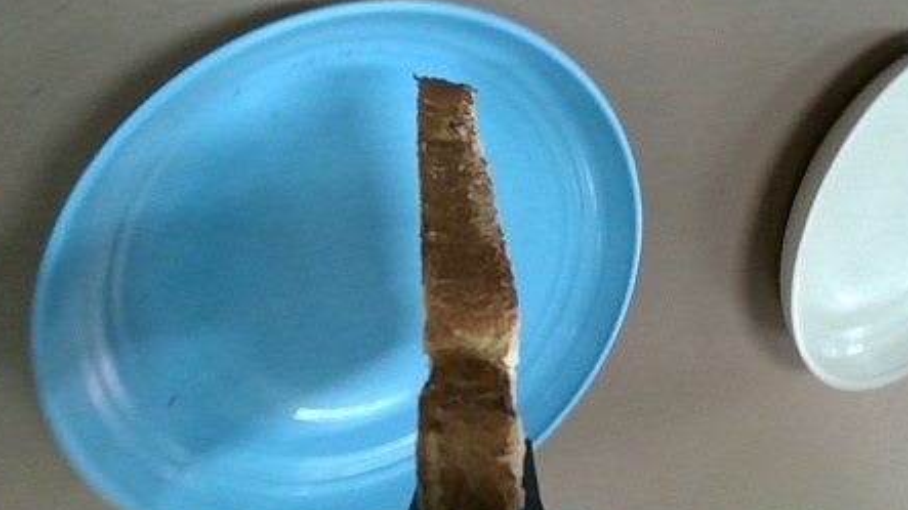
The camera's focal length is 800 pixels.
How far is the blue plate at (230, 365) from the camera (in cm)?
24.5
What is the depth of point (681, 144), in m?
0.33
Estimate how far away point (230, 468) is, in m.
0.26
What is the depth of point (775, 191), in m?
0.38
